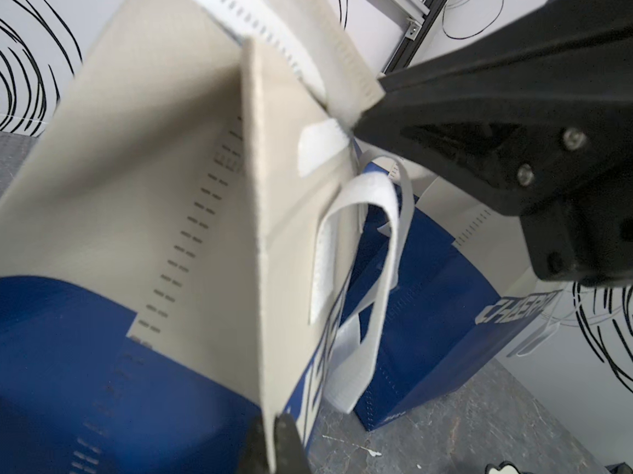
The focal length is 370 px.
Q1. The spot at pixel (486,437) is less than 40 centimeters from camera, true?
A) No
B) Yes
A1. A) No

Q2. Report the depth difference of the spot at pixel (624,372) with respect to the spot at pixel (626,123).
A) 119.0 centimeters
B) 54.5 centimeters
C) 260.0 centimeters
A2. B) 54.5 centimeters

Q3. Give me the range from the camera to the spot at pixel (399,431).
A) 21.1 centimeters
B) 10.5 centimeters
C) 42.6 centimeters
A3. C) 42.6 centimeters

